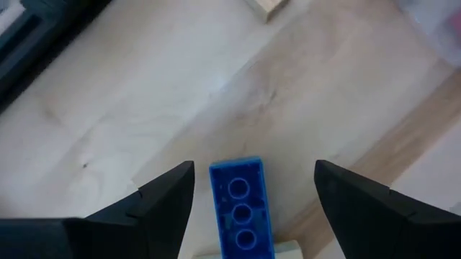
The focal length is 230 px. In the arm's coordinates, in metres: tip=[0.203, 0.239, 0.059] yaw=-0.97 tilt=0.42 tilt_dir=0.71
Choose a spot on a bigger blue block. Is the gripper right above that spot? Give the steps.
Bigger blue block: pixel (238, 175)
Where the gripper would land: (252, 166)
Offset right in the picture ≈ -0.009 m
Offset up in the picture ≈ -0.006 m
Picture right, in the arm's axes = (cos(yaw), sin(yaw)) = (cos(-0.97), sin(-0.97)) = (0.565, -0.825)
Picture up, in the arm's axes = (-sin(yaw), cos(yaw)) = (0.825, 0.565)
Move = offset right × picture right + offset up × picture up = -0.009 × (0.565, -0.825) + (-0.006) × (0.825, 0.565) = (-0.010, 0.004) m
Target = tip + move = (0.203, 0.239) + (-0.010, 0.004) = (0.193, 0.243) m
Distance to move = √((-0.010)² + 0.004²) = 0.011 m
Lined up (within 0.02 m)? 0.011 < 0.02, so yes
